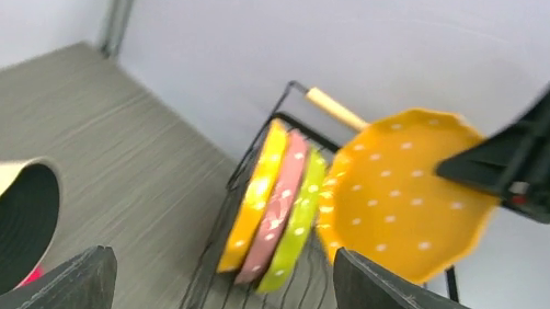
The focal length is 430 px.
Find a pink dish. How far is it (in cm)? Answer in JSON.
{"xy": [272, 225], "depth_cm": 43.7}
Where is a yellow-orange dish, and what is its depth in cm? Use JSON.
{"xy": [265, 174], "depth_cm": 43.3}
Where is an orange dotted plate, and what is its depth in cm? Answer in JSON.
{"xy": [411, 219], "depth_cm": 40.6}
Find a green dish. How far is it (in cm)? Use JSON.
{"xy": [296, 232], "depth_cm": 43.9}
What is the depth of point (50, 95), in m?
0.630
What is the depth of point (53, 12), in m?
0.634
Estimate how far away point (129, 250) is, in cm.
53.3
